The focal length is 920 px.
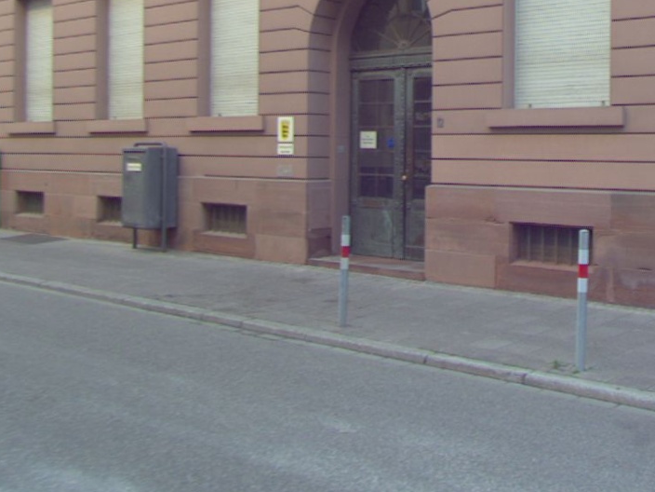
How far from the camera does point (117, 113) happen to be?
50.8 ft

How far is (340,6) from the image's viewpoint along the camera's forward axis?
1192cm

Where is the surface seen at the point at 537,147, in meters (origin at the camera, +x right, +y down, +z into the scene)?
(2.20, -0.98, 9.45)

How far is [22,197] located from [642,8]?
12.5 m

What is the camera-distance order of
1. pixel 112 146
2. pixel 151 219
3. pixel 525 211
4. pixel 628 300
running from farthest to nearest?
pixel 112 146 → pixel 151 219 → pixel 525 211 → pixel 628 300

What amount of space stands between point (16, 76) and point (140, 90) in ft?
12.0

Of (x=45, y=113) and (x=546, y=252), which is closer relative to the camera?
(x=546, y=252)

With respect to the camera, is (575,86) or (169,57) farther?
(169,57)

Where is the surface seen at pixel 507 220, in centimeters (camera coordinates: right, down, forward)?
(193, -25, 972)

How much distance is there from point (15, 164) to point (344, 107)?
7.82 m

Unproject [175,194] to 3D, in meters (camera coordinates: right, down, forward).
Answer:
(-2.15, -0.74, 13.88)

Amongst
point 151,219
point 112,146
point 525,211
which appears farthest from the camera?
point 112,146

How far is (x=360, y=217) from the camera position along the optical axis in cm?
1228

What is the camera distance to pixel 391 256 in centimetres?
1174

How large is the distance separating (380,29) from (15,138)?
7.77 metres

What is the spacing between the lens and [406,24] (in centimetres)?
1341

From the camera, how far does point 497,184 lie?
386 inches

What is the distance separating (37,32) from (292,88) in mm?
7079

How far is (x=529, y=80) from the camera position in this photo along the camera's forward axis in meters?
9.68

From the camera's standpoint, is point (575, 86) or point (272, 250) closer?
point (575, 86)

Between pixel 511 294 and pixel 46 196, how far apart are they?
9.95 meters

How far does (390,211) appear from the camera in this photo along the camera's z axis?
11882 millimetres

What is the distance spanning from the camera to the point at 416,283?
10265 millimetres
